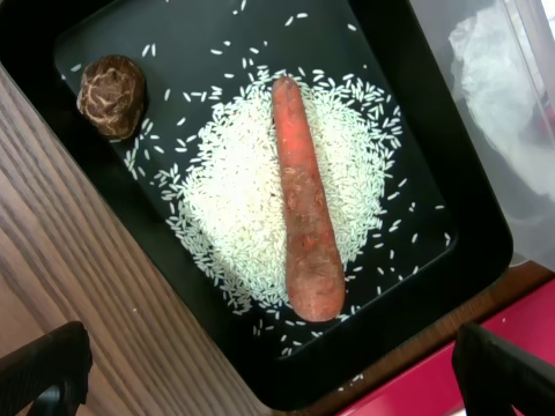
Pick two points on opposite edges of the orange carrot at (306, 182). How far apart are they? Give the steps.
Actual size ≈ 13.2 cm
Opposite edges: (300, 96), (318, 320)
Size in the image = √((318 − 300)² + (320 − 96)²) = 225 px
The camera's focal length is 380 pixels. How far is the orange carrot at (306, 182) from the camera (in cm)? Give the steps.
Distance from the camera = focal length × actual size ÷ size in the image = 380 × 13.2 ÷ 225 = 22.3 cm
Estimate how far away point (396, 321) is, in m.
0.253
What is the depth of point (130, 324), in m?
0.247
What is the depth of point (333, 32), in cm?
22.6
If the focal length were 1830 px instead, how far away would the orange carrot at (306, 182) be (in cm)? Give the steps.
Distance from the camera = focal length × actual size ÷ size in the image = 1830 × 13.2 ÷ 225 = 107.4 cm
